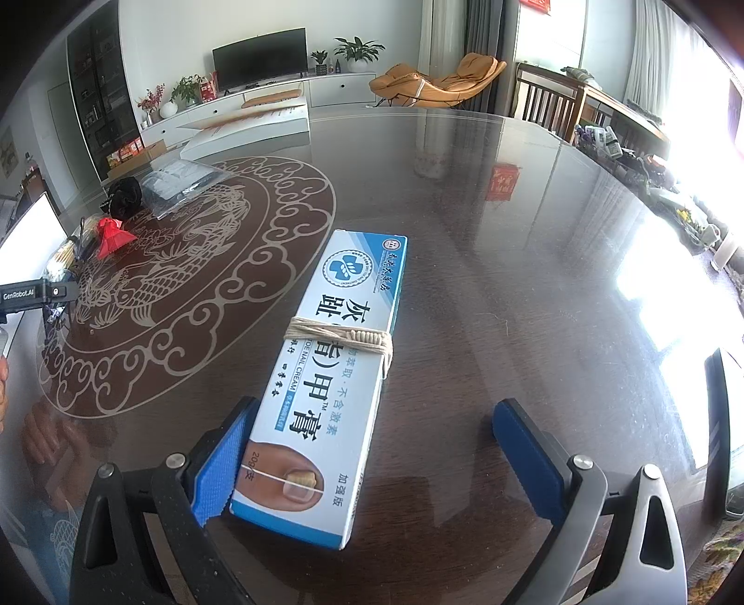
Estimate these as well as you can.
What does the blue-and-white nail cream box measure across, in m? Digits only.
0.037
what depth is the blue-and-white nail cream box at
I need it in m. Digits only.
0.094
